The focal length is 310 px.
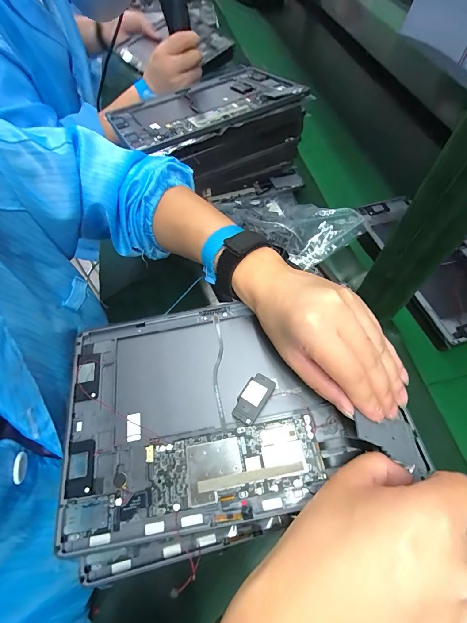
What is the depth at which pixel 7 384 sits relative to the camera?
190 mm

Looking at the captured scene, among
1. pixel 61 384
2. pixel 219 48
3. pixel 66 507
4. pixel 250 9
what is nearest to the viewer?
pixel 66 507

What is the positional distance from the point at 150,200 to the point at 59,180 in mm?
79

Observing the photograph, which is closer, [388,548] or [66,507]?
[388,548]

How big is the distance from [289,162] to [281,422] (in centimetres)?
41.9

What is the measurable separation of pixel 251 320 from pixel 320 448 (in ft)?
0.39

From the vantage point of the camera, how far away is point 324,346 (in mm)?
189

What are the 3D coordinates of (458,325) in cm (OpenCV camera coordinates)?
(29.0, 1.8, 39.4)

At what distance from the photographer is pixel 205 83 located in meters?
0.49

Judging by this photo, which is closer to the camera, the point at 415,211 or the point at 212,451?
the point at 212,451

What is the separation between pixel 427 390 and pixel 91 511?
369 millimetres

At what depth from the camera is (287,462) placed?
216mm

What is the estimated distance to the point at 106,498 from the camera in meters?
0.21

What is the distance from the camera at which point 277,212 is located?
19.37 inches

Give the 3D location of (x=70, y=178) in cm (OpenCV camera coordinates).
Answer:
(-14.4, -11.7, 27.1)

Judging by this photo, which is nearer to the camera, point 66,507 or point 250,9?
point 66,507

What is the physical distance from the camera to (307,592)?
0.14 m

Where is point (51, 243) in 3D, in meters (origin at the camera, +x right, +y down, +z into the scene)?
(-0.160, -0.060, 0.270)

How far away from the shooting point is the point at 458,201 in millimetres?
245

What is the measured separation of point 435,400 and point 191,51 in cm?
60.5

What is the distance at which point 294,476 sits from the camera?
211 mm

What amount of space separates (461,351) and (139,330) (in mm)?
395

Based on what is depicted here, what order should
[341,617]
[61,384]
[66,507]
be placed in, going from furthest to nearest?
[61,384], [66,507], [341,617]
